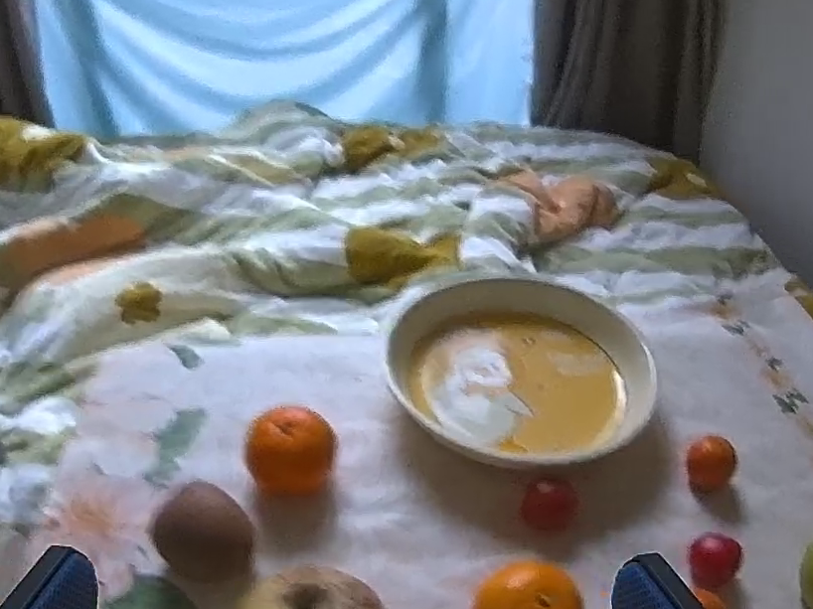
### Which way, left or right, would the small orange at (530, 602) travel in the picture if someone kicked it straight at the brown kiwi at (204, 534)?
Left.

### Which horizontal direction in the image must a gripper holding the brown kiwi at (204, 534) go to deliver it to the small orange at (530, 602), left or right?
Right.

